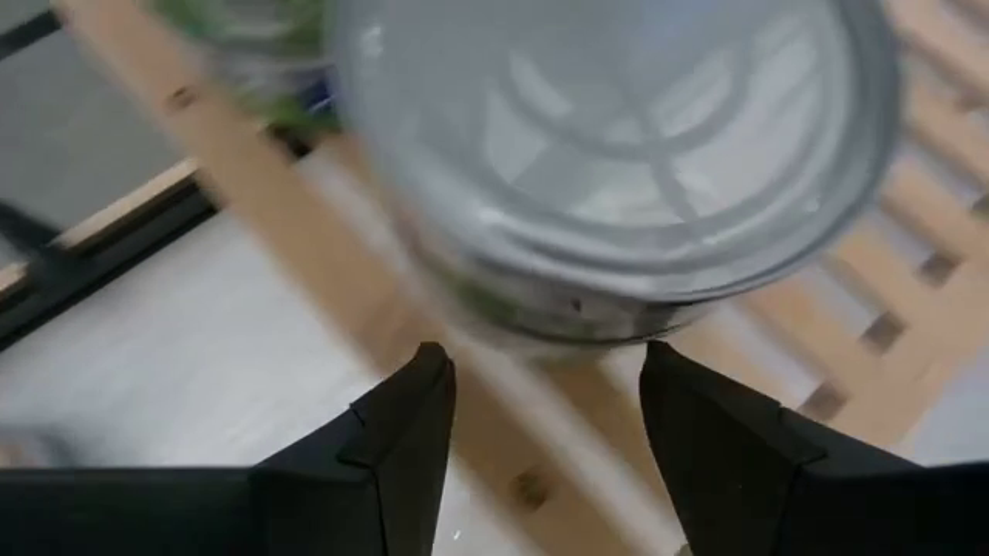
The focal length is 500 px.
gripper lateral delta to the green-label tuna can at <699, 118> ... Right: 2.0 cm
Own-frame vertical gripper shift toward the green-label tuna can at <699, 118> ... Up
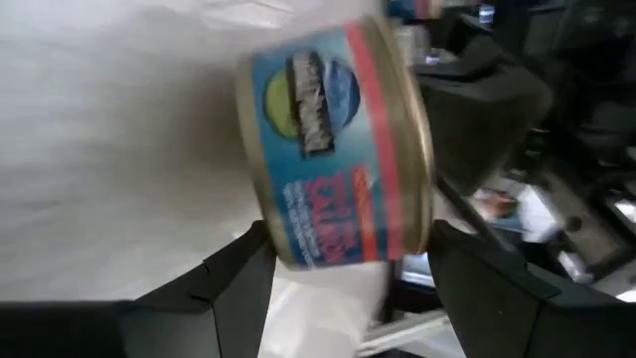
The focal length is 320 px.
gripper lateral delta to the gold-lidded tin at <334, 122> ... Left: 0.7 cm
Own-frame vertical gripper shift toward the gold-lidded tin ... Up
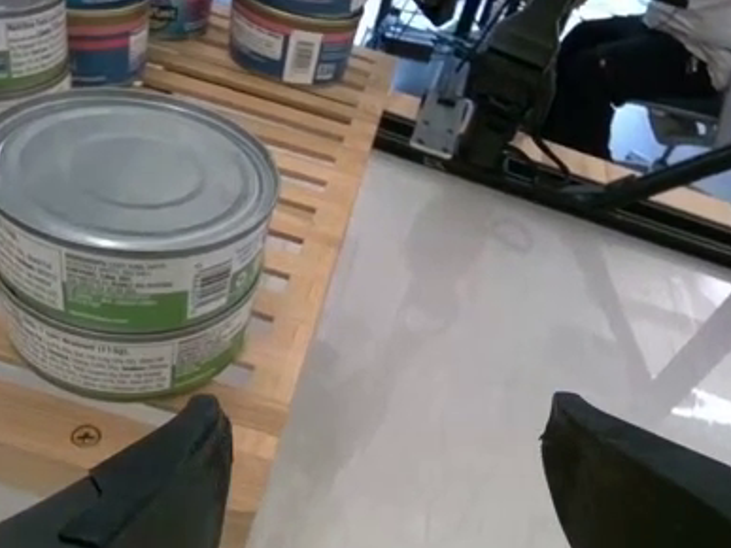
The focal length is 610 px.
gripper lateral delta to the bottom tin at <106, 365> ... Left: 7.9 cm
